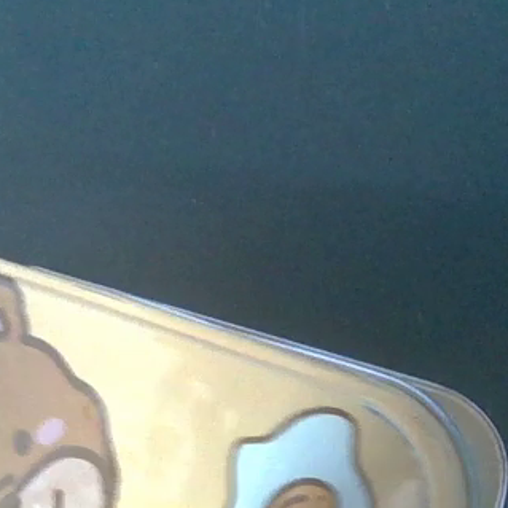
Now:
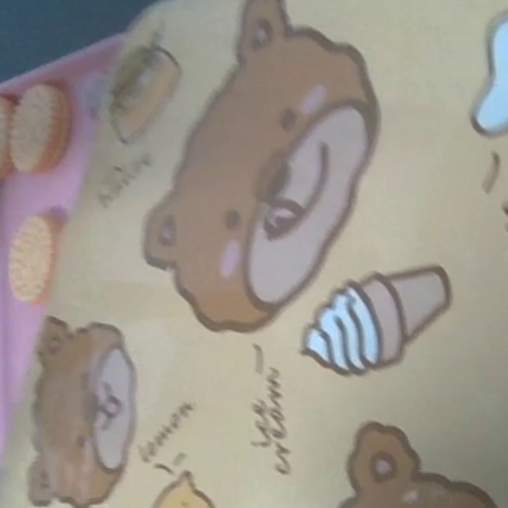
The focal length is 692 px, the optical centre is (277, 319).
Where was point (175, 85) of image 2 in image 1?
out of view
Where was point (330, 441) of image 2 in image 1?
out of view
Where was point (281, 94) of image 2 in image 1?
[16, 408]
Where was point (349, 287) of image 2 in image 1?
out of view
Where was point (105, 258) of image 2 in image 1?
out of view
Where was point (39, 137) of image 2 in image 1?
out of view
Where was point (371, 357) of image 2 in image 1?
out of view
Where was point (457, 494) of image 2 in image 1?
out of view
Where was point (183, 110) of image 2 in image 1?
out of view
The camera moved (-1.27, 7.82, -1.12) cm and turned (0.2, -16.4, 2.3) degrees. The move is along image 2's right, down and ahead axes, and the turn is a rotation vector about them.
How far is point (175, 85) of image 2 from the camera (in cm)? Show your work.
Match in image 1: out of view, so can't triangulate
Depth ≈ 20.5 cm
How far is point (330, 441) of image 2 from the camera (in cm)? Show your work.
Match in image 1: out of view, so can't triangulate
Depth ≈ 14.9 cm
